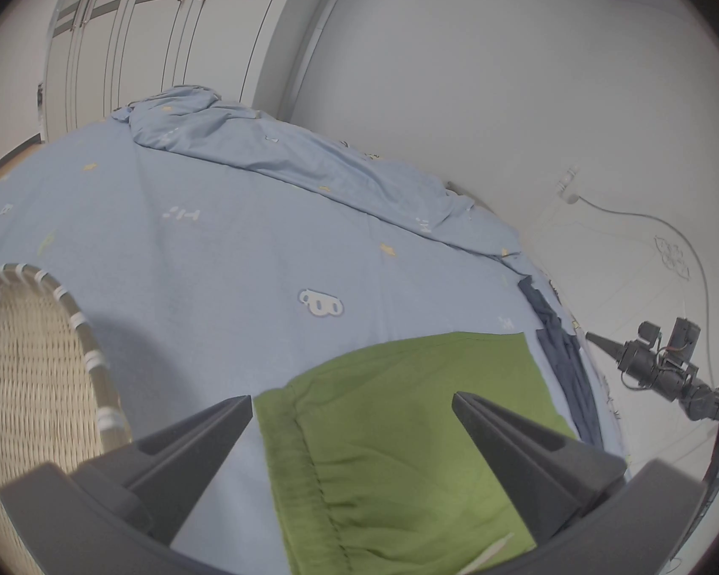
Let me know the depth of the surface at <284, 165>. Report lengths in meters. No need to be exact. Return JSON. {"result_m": 0.40}
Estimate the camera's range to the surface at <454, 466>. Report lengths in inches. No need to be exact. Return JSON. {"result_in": 6}
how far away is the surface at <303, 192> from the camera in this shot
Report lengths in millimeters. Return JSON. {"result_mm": 398}
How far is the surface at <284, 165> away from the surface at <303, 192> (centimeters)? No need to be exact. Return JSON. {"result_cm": 8}
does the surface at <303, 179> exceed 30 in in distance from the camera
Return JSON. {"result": false}
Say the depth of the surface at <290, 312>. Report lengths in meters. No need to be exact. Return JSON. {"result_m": 0.22}
